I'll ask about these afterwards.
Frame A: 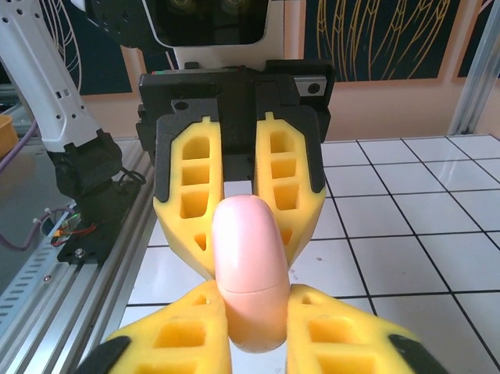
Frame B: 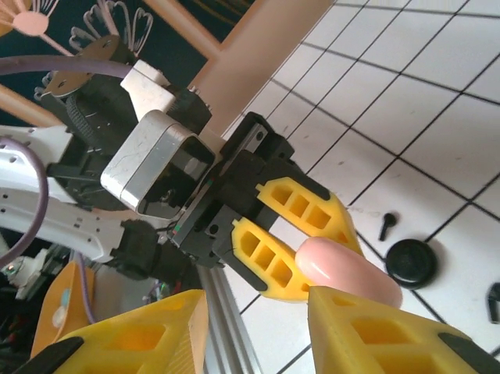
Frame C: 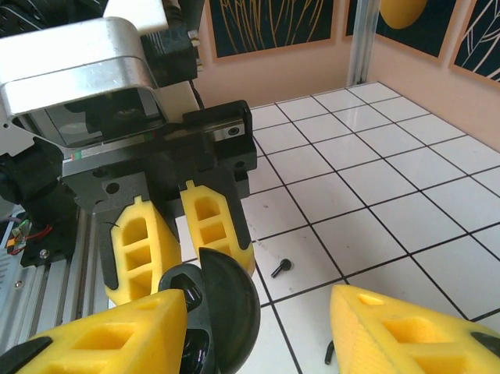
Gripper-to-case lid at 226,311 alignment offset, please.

left 0.4 inches, down 0.4 inches

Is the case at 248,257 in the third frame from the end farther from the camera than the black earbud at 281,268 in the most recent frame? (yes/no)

no

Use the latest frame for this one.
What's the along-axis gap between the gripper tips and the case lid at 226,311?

0.2 inches

